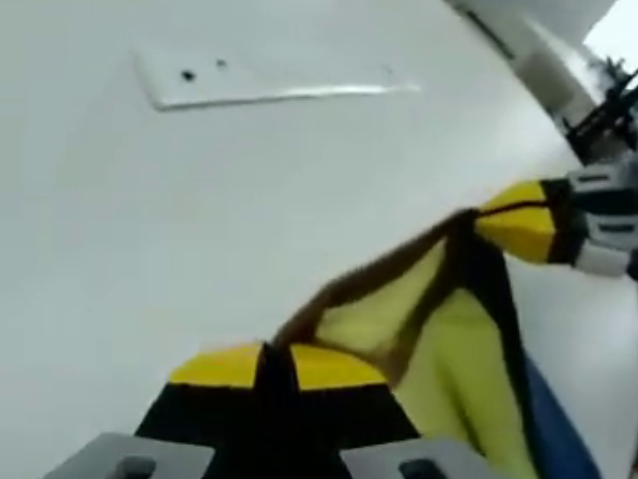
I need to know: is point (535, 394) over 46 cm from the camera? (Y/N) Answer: N.
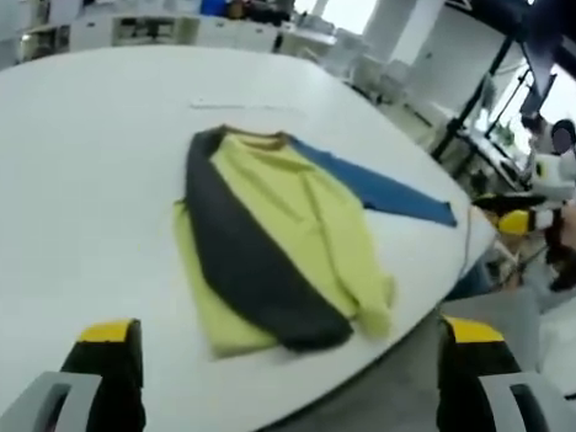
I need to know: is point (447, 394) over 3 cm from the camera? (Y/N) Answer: Y.
